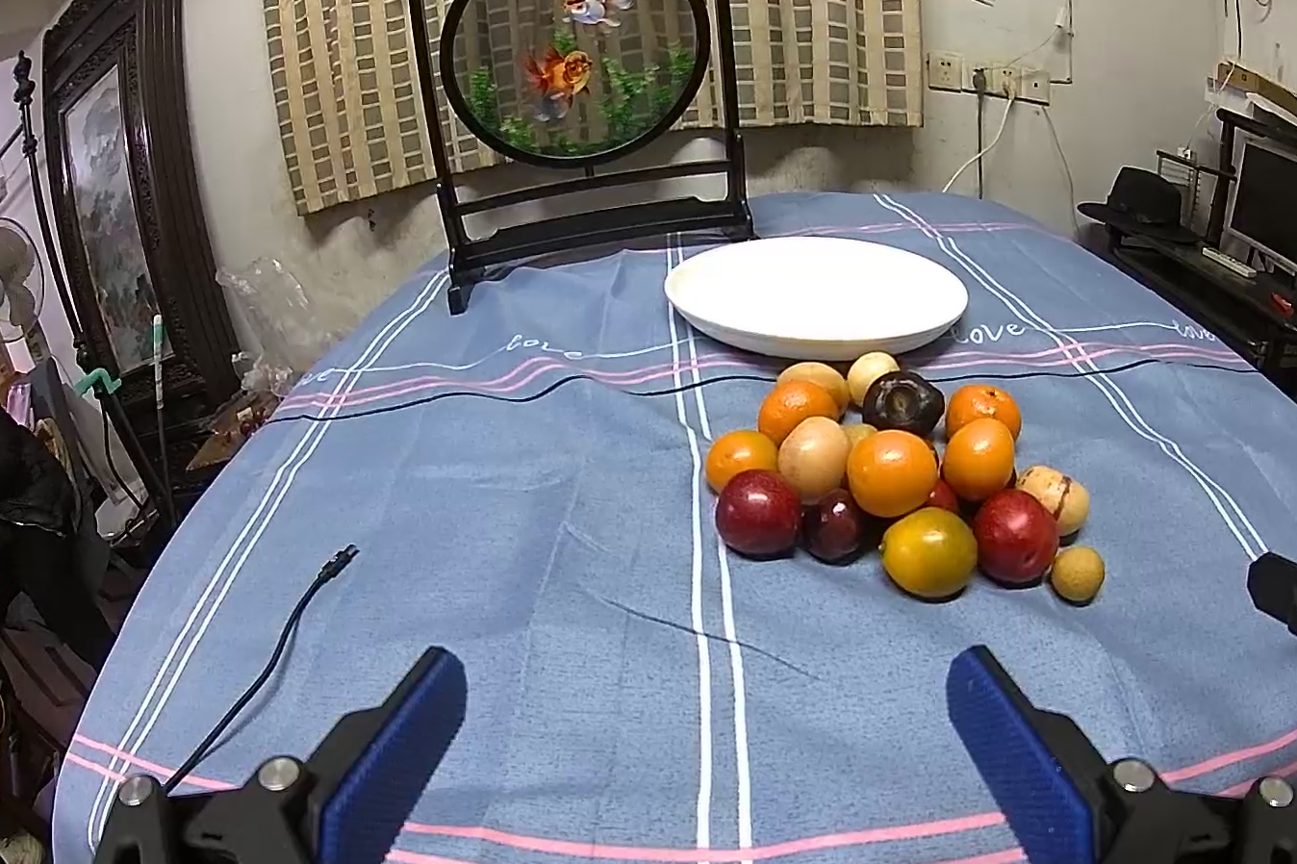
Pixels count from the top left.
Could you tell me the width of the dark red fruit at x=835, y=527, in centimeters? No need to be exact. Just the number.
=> 3
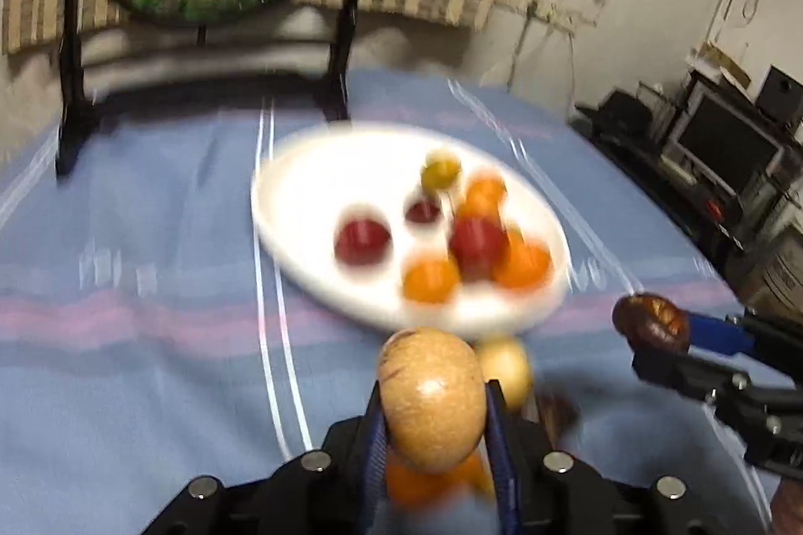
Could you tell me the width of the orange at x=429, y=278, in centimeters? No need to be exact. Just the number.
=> 3
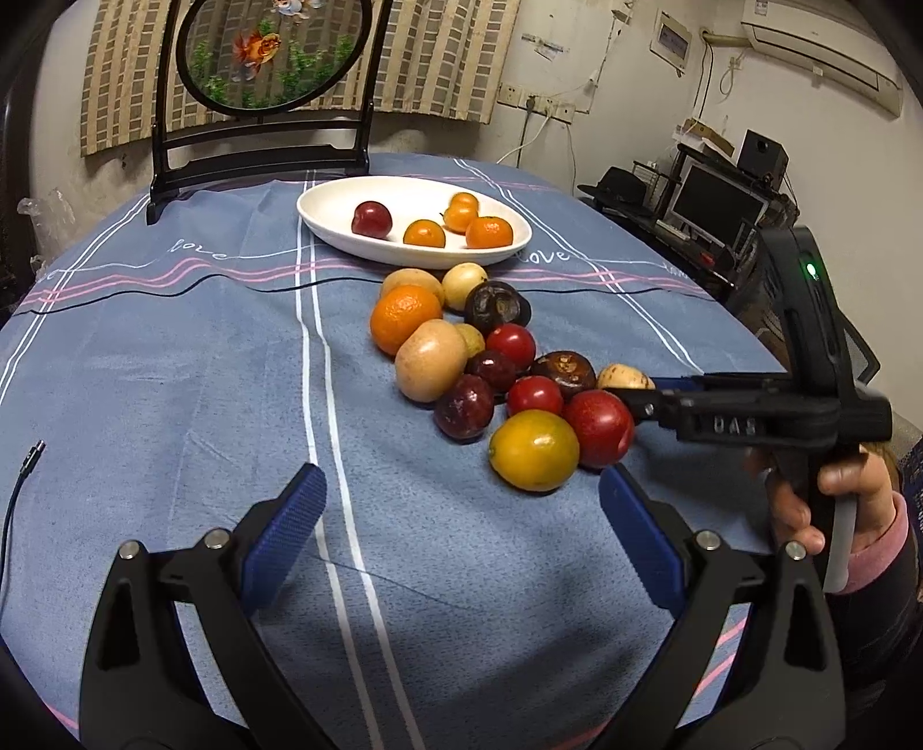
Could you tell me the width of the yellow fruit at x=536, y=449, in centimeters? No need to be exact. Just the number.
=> 4
